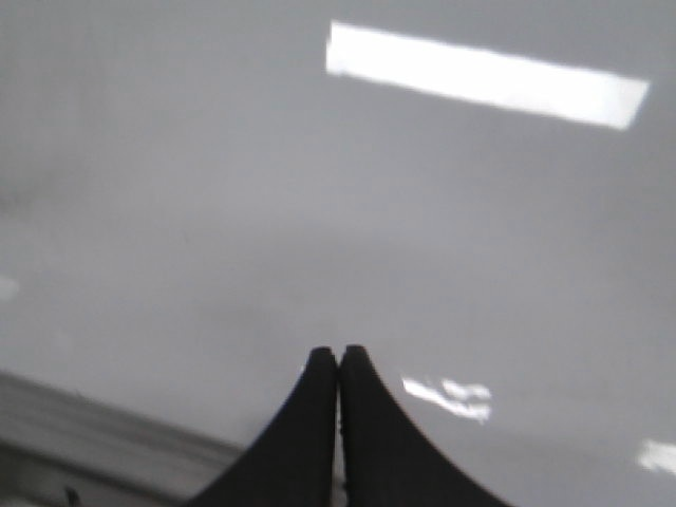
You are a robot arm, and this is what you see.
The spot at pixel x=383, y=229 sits 6.8 in from the camera.
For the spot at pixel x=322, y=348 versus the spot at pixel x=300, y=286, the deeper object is the spot at pixel x=300, y=286.
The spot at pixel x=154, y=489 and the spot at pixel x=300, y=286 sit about 3.0 in from each other.
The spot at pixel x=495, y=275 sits 6.6 in from the camera.
